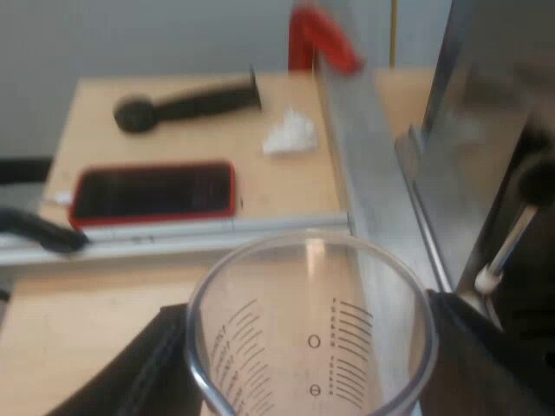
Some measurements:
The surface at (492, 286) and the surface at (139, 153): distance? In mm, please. 358mm
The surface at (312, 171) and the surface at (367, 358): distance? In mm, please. 388mm
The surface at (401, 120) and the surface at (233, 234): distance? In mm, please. 240mm
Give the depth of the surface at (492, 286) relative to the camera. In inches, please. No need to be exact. 13in
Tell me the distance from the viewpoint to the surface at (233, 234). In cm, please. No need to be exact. 44cm
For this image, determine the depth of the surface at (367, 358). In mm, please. 139mm
